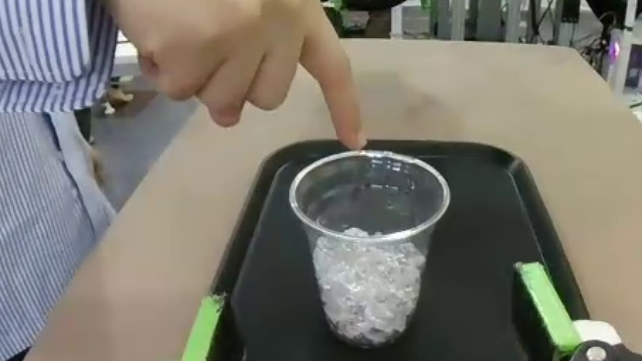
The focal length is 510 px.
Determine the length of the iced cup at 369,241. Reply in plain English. Measured along its longest side, the iced cup at 369,241 is about 119 mm.
